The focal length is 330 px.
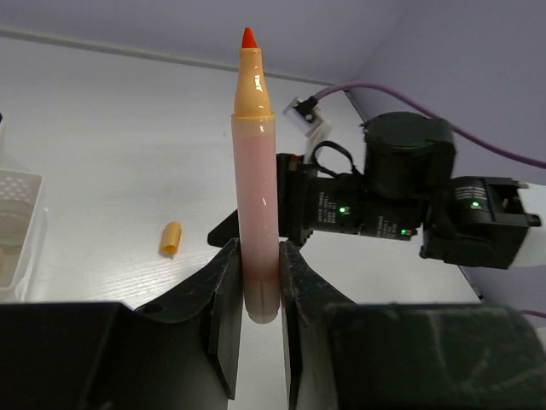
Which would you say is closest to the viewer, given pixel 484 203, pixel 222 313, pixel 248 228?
pixel 222 313

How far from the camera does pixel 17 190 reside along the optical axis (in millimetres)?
332

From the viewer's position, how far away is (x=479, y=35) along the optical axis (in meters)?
0.726

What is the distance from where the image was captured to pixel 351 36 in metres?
0.859

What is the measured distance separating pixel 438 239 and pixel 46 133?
0.510 metres

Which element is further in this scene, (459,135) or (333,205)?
(459,135)

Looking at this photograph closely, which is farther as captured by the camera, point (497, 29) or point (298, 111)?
point (497, 29)

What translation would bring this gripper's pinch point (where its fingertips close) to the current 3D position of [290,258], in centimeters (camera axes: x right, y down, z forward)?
(1.1, 0.1, -3.3)

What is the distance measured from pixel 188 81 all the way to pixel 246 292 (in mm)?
650

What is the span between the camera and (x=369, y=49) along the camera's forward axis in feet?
3.036

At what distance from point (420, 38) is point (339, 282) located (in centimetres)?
66.7

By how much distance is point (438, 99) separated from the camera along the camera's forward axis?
813 mm

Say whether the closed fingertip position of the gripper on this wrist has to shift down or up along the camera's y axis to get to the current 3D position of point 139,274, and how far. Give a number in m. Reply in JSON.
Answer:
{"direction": "down", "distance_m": 0.066}

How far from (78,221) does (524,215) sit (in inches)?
18.82

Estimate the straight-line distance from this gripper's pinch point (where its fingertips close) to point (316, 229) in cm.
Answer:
19.6

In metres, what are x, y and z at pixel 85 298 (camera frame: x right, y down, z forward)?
(-0.217, 0.101, 0.378)

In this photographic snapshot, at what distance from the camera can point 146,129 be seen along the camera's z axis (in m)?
0.549

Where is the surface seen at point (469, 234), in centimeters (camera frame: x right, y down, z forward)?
(16.5, 2.1, 28.2)

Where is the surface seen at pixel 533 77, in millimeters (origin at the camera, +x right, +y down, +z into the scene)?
(514, -263, 658)

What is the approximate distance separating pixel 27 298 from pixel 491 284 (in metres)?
0.864

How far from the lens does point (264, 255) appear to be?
121mm

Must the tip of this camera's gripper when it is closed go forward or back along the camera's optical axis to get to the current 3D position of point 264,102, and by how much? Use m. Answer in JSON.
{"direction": "back", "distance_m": 0.044}

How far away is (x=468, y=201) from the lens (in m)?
0.289

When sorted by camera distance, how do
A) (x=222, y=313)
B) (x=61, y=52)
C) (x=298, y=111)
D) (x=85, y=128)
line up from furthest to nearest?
(x=61, y=52) > (x=85, y=128) > (x=298, y=111) > (x=222, y=313)

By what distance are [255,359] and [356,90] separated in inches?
40.16

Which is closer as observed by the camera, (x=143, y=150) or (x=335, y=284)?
(x=143, y=150)

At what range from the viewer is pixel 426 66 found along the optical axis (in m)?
0.828
